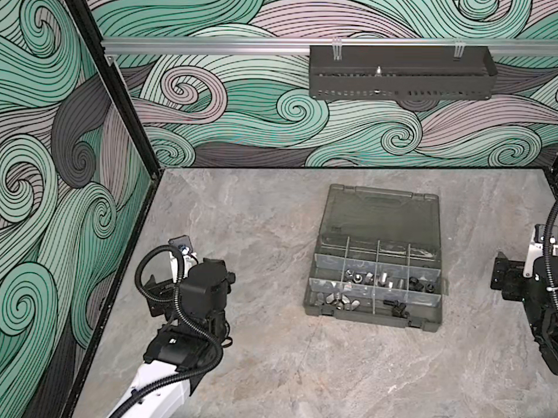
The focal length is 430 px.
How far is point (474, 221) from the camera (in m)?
1.12
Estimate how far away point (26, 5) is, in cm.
76.8
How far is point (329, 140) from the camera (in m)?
1.20
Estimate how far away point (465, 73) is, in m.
0.97
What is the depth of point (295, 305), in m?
0.96
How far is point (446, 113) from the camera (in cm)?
114.3
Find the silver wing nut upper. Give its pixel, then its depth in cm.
(341, 301), 95.5 cm
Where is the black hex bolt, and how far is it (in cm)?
(398, 311), 93.4 cm
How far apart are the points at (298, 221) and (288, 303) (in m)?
0.24
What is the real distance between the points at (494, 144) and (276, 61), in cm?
65.6
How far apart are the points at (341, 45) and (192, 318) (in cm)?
65.5
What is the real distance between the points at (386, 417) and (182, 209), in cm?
72.8
